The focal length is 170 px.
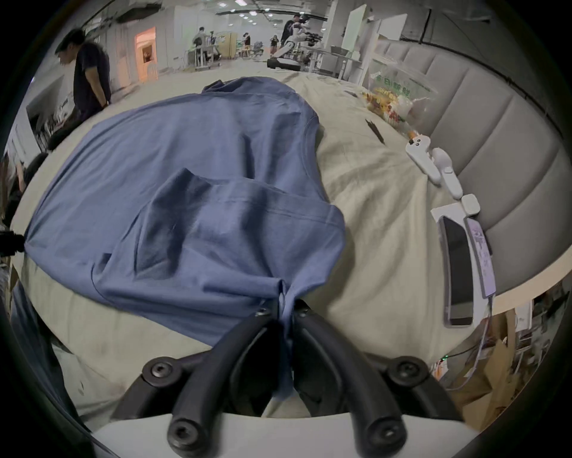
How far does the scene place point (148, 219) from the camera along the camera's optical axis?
11.7 centimetres

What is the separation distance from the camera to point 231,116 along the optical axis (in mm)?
236

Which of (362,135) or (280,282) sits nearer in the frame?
(280,282)

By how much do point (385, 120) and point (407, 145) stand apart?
0.458 feet

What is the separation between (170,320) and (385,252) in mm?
203

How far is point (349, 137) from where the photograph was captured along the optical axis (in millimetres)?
261

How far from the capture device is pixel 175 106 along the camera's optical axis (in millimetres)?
263

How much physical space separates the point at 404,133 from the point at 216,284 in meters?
0.542

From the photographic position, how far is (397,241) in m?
0.161

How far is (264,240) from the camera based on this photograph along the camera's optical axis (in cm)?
13.4

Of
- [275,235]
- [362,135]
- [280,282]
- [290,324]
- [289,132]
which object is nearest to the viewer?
[290,324]

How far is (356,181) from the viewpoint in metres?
0.199

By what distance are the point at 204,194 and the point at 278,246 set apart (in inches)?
3.43

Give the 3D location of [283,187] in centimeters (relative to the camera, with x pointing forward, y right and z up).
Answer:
(17.4, -0.3, 4.3)

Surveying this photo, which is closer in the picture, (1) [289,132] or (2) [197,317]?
(2) [197,317]

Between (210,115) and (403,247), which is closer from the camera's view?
(403,247)

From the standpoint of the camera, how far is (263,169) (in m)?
0.184

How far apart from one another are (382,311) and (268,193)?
0.146 meters

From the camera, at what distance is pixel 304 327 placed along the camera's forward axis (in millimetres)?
74

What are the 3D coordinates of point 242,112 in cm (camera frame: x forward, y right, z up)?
(25.2, -7.8, 20.9)

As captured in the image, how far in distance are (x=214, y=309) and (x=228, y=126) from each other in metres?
0.246

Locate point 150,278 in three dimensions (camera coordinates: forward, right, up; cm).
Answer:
(10.7, -11.2, -4.1)

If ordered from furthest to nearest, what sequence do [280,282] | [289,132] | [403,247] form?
[289,132] → [403,247] → [280,282]
